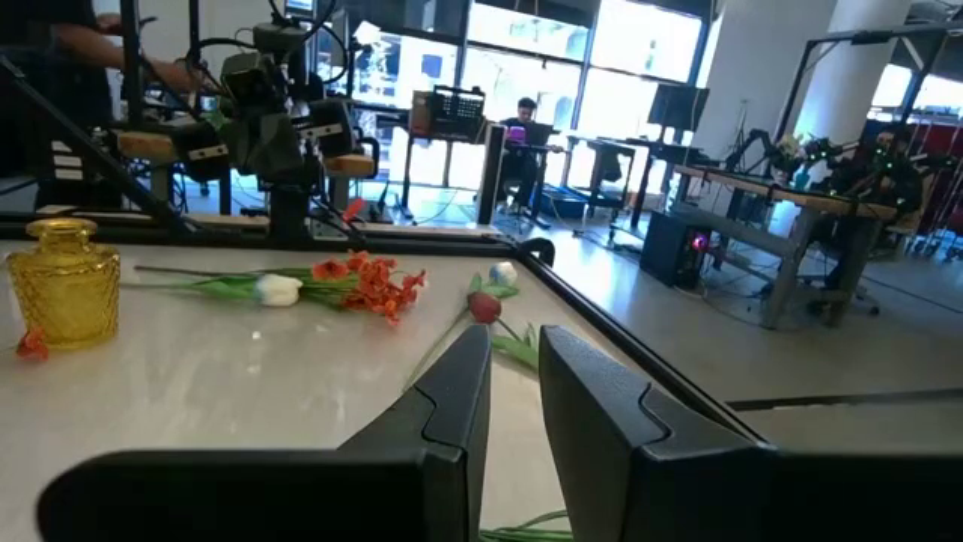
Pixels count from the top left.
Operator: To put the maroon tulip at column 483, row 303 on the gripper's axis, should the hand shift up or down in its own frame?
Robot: Go down.
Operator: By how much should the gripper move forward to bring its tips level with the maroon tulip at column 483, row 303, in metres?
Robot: 0.405 m in the pointing direction.
